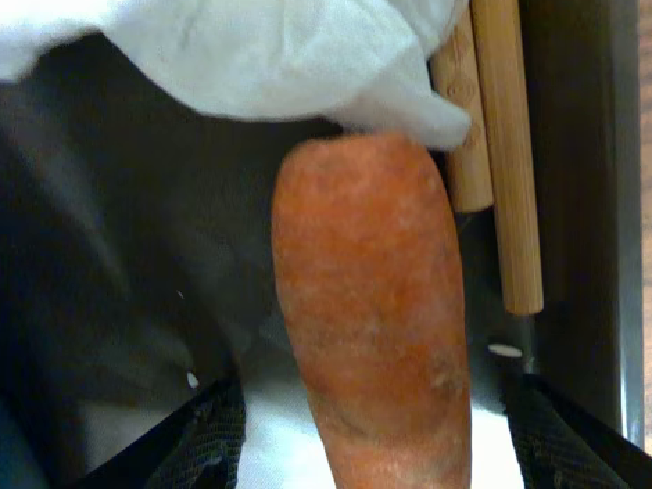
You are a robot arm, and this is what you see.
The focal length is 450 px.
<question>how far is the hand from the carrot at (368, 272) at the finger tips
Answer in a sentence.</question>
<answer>The carrot at (368, 272) sits 4.8 centimetres from the gripper's fingertips.</answer>
